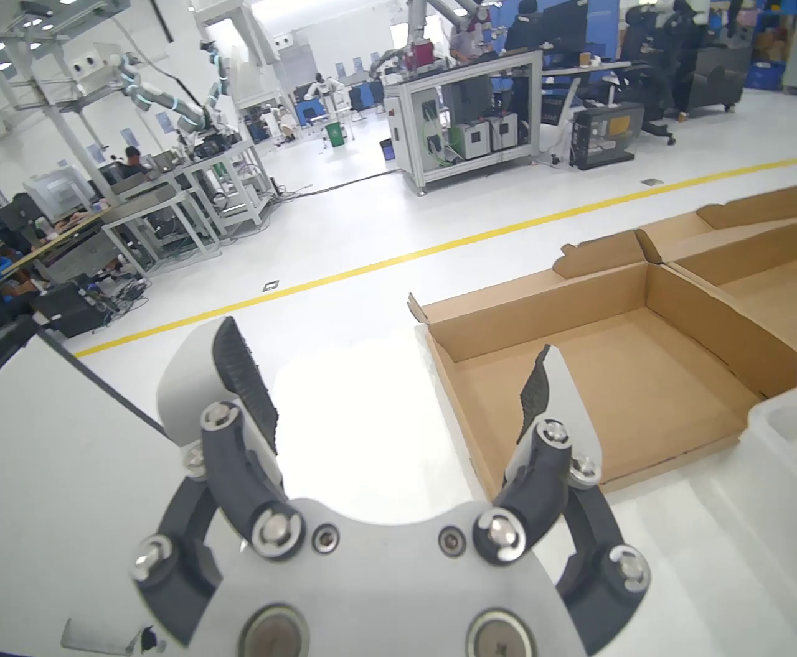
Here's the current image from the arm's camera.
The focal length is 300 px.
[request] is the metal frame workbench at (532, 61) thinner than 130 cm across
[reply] yep
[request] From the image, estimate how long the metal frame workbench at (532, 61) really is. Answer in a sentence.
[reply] My estimate is 123.5 cm.
